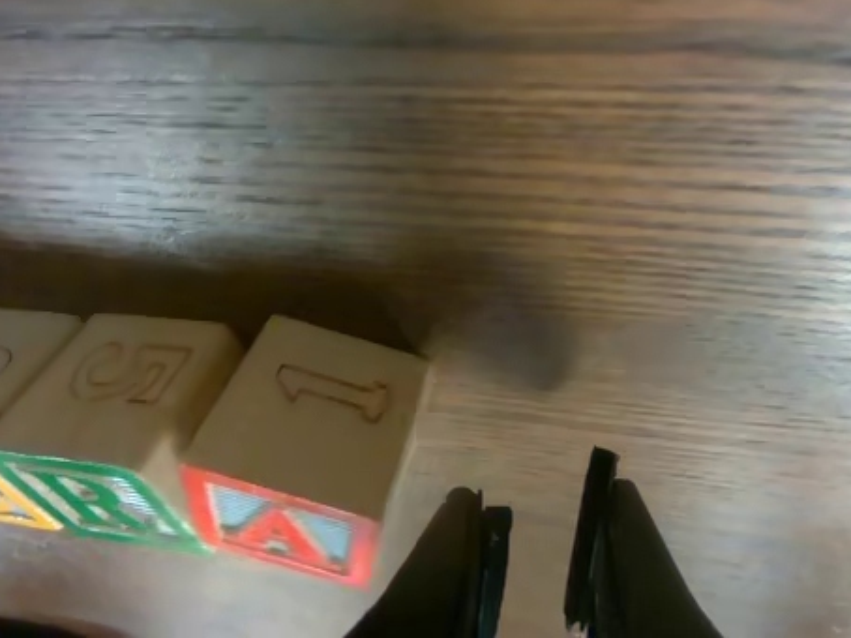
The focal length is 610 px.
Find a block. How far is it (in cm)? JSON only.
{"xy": [300, 447], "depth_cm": 9.2}
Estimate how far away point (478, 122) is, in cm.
7.5
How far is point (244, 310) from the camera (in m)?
0.108
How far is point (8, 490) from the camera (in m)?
0.105
